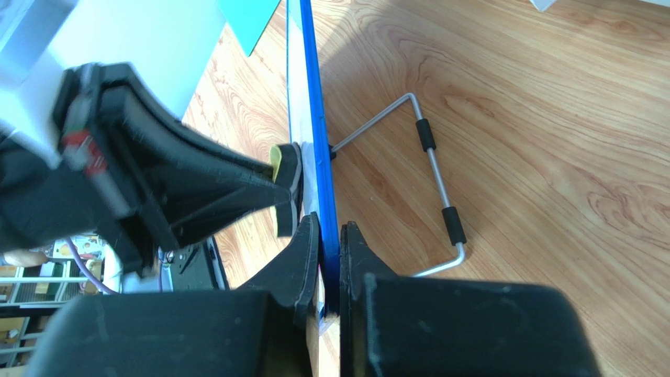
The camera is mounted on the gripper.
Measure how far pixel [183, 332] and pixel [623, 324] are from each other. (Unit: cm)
22.0

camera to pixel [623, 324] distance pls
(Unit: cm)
17.0

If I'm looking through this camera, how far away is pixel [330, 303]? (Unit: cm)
10.8

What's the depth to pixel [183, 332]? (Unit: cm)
3.2

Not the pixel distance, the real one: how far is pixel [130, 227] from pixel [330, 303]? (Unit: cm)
12.2

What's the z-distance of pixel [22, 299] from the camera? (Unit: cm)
362.1

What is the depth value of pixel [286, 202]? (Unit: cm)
23.5

